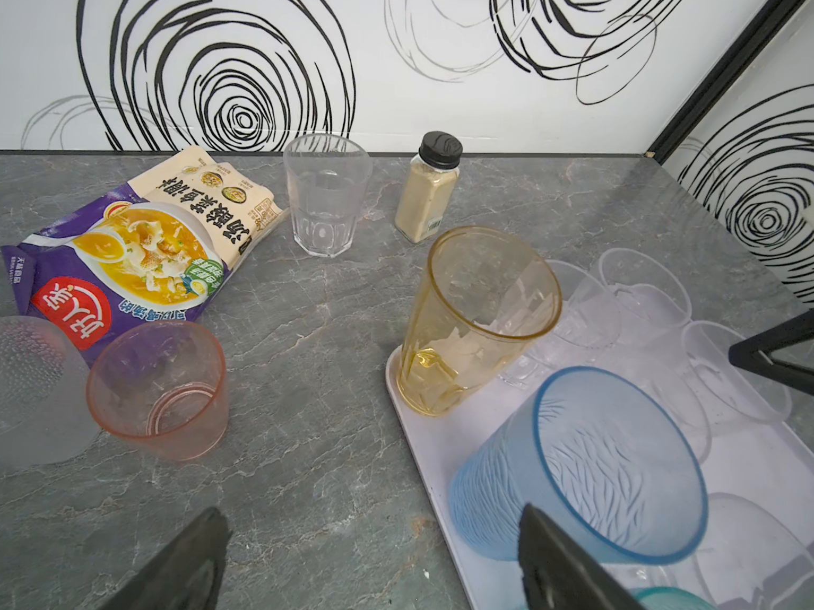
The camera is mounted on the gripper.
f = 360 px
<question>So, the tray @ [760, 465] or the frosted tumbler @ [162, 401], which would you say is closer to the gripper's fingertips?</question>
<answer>frosted tumbler</answer>
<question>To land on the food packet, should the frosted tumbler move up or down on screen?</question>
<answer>up</answer>
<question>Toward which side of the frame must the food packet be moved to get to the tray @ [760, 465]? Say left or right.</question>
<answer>right</answer>
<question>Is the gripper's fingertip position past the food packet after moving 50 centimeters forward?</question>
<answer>Yes</answer>
